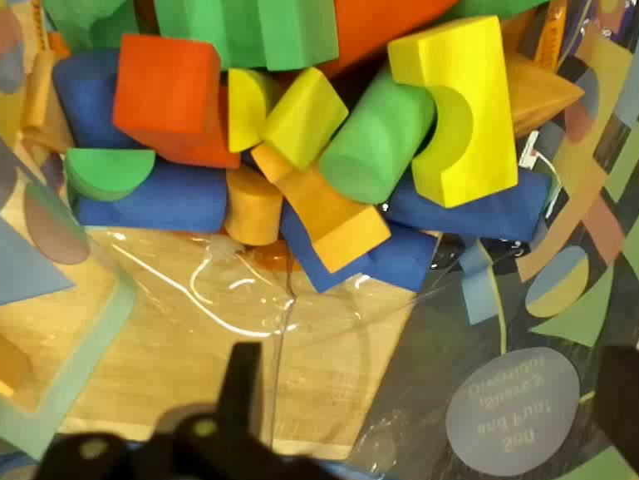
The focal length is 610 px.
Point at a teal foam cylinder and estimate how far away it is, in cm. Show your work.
Pixel: (365, 160)
Opposite edges: (348, 120), (410, 158)
Span in the image = √((410 - 348)² + (158 - 120)²) = 73 px
Real span ≈ 3.5 cm
Depth = focal length · real span / span in the image = 610 · 3.5 / 73 = 29.2 cm
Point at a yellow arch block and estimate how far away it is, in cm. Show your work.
Pixel: (254, 92)
Opposite edges: (254, 71), (254, 145)
Span in the image = 145 - 71 = 74 px
Real span ≈ 3.3 cm
Depth = focal length · real span / span in the image = 610 · 3.3 / 74 = 27.2 cm
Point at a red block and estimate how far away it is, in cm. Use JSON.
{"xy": [169, 111], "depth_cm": 24.4}
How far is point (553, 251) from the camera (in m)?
0.32
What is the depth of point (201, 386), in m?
0.48
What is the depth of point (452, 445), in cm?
26.0
